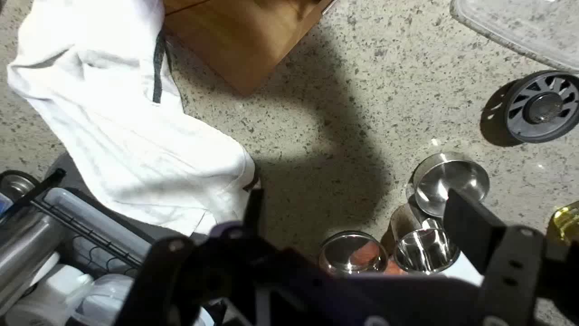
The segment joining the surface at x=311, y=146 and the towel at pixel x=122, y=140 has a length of 308 millimeters.
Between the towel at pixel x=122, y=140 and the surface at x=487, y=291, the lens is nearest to the surface at x=487, y=291.
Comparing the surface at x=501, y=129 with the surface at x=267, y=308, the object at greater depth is the surface at x=501, y=129.
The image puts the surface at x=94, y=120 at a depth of 523 millimeters.
